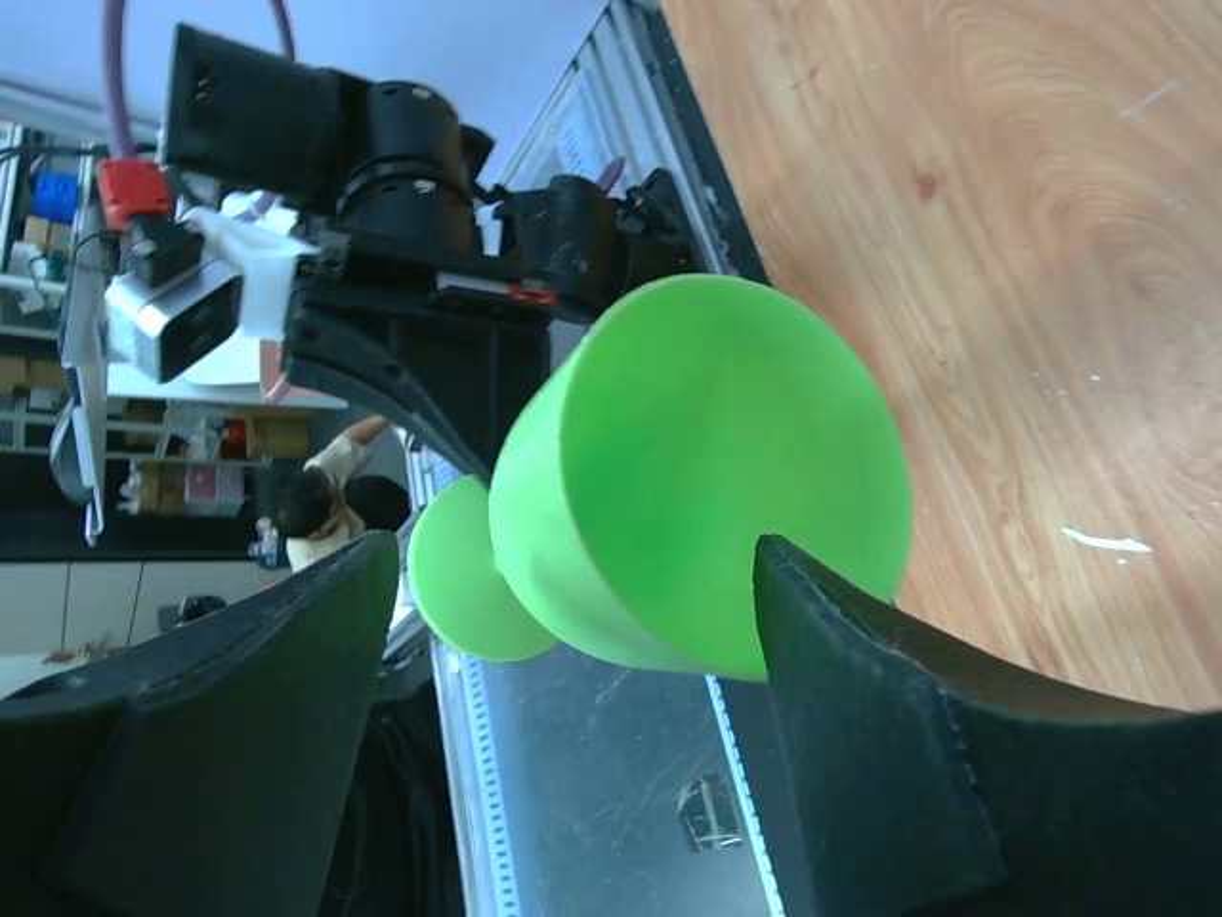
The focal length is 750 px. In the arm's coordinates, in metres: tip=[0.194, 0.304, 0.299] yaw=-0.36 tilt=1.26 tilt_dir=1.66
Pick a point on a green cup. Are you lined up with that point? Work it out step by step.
Green cup: pixel (711, 421)
Spot straight below the gripper: (573, 551)
Error right in the image ≈ 0.008 m
Error up in the image ≈ 0.029 m
Image right, in the arm's axes = (cos(yaw), sin(yaw)) = (cos(-0.36), sin(-0.36)) = (0.936, -0.352)
Image up, in the arm's axes = (-sin(yaw), cos(yaw)) = (0.352, 0.936)
Move = error right × image right + error up × image up = 0.008 × (0.936, -0.352) + 0.029 × (0.352, 0.936) = (0.018, 0.024) m
Goal = tip + move = (0.194, 0.304) + (0.018, 0.024) = (0.212, 0.328) m
Distance to move = √(0.018² + 0.024²) = 0.030 m
Lined up (within 0.02 m)? 0.030 ≥ 0.02, so no
